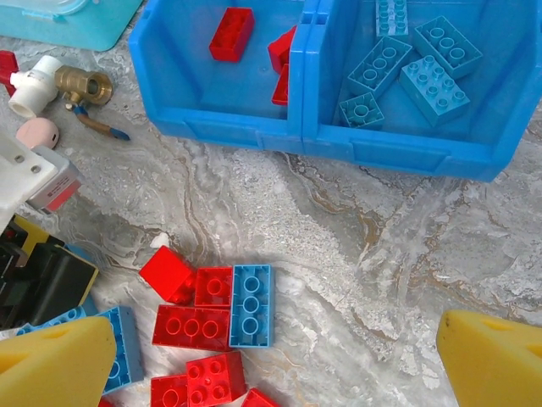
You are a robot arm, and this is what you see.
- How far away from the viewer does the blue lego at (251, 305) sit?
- roughly 26.9cm
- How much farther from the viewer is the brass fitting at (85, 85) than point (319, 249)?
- roughly 8.5cm
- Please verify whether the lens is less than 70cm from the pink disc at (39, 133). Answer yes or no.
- yes
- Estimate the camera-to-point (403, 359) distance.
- roughly 24.9cm
